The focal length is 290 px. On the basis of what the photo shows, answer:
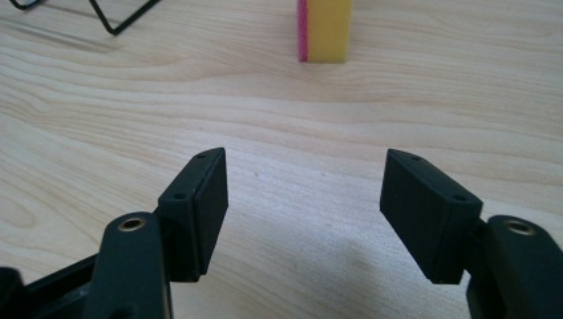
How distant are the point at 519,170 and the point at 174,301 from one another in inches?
6.66

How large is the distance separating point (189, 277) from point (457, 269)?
67 mm

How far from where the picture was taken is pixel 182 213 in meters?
0.07

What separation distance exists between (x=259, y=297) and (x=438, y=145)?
0.379 feet

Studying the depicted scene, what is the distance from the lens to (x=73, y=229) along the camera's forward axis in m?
0.14

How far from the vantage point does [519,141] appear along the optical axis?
149 mm

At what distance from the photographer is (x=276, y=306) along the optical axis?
113 mm

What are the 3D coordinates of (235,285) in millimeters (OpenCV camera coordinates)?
(-19, 52, 118)

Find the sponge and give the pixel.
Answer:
[324, 31]

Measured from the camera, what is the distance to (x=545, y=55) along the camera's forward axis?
0.603 ft

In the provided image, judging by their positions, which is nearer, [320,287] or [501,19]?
[320,287]

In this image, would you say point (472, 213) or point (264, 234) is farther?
point (264, 234)

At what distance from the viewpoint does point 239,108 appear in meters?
0.17

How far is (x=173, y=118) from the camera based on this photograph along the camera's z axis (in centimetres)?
17.1

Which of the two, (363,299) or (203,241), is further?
(363,299)

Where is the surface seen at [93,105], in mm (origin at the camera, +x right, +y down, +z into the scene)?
(-119, -34, 183)

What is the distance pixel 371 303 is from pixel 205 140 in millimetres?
113

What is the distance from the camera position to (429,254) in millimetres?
74
